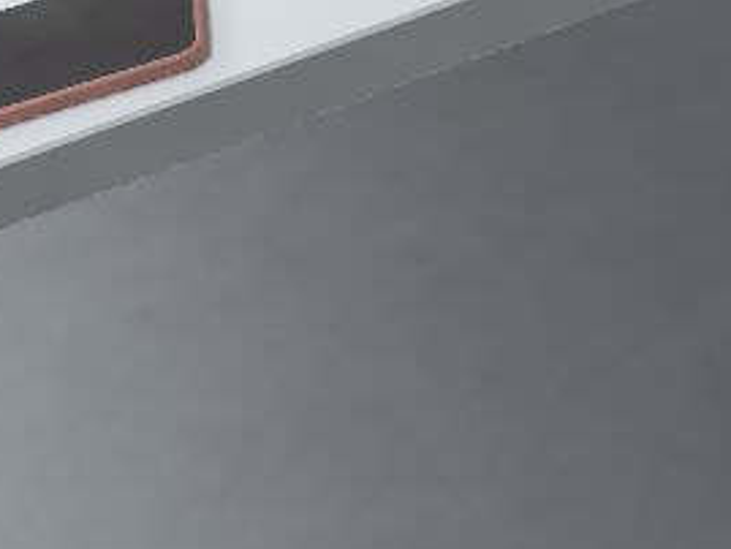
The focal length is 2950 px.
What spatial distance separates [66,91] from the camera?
3.754 ft

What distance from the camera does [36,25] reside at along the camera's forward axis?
1186 millimetres

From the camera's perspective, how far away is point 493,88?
8.204 ft

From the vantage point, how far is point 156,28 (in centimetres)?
115.7
